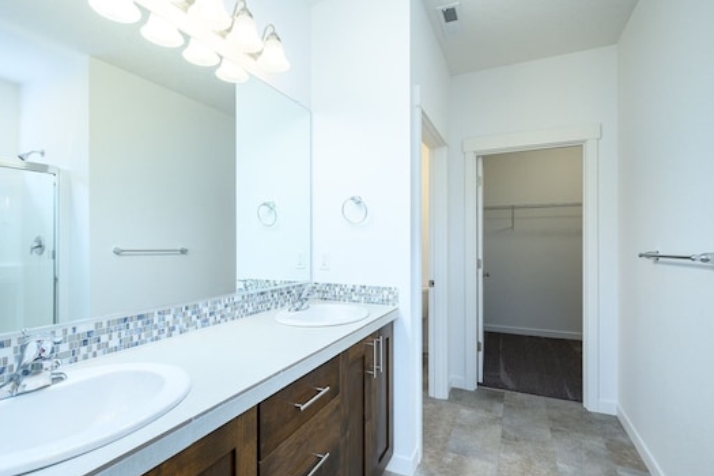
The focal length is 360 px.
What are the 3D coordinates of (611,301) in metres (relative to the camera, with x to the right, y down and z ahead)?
(1.83, 0.46, 2.61)

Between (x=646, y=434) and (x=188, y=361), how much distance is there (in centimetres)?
243

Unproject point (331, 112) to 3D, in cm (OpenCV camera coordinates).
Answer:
(-15, -74, 212)

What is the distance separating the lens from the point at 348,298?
2.03 m

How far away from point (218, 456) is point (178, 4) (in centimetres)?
156

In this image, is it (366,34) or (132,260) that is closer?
(132,260)

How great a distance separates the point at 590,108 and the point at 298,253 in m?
2.40

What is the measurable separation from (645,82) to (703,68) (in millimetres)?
716

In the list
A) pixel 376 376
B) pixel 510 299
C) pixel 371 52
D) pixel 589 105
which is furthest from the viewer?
pixel 510 299

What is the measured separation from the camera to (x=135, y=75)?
1.31 m

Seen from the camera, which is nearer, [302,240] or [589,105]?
[302,240]

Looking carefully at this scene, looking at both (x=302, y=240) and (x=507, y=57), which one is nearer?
(x=302, y=240)

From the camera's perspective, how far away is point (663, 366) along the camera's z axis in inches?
70.6

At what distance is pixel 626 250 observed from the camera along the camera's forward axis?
2408 millimetres

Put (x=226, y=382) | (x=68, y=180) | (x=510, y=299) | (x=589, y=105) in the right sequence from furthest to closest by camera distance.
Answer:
(x=510, y=299) → (x=589, y=105) → (x=68, y=180) → (x=226, y=382)

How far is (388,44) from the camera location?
6.49 ft

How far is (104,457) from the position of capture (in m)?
0.58

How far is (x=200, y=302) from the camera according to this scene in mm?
1454

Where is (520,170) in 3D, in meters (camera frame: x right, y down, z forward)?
(2.08, -0.85, 4.63)

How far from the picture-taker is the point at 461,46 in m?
2.68

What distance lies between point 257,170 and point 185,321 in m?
0.86

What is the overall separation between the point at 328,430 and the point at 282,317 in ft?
1.84

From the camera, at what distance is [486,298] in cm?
486
